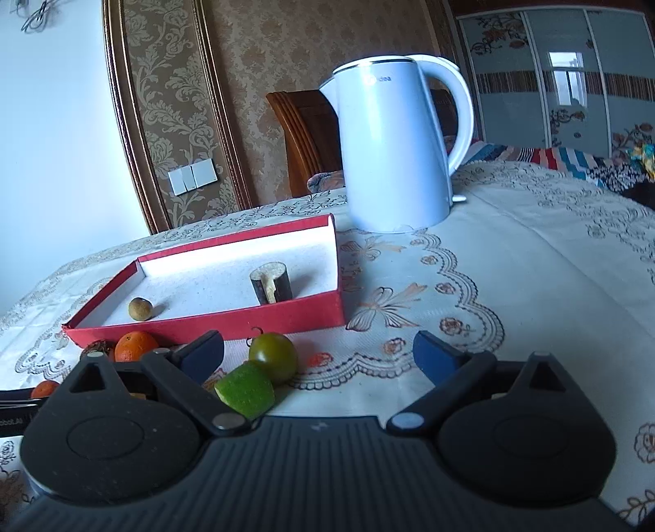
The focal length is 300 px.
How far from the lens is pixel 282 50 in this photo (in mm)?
1189

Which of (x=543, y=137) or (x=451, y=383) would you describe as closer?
(x=451, y=383)

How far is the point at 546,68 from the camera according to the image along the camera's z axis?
6.688 feet

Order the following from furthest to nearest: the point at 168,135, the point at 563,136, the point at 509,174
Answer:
the point at 563,136 > the point at 168,135 > the point at 509,174

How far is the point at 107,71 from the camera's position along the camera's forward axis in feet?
2.32

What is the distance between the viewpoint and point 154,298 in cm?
35.7

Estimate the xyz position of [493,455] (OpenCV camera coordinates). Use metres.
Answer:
(0.033, 0.037, 0.041)

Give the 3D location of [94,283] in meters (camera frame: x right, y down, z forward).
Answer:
(-0.432, 0.049, 0.476)

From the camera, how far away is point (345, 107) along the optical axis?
0.37 m

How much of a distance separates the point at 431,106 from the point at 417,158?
0.268 ft

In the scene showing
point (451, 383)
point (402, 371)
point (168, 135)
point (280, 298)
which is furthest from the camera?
point (168, 135)

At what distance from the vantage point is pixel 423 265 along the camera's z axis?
0.29 meters

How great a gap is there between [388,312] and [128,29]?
47.88 inches

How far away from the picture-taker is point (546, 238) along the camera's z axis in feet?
0.91

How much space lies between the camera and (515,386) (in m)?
0.06

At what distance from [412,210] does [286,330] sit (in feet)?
0.77

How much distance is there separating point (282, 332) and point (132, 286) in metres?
0.30

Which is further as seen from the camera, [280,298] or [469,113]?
[469,113]

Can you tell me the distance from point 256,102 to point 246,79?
117 millimetres

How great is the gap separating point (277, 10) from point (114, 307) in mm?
1489

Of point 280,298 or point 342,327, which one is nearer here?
point 342,327

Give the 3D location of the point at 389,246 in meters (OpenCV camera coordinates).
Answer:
(0.084, -0.014, 0.350)

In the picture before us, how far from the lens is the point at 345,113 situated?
1.216ft
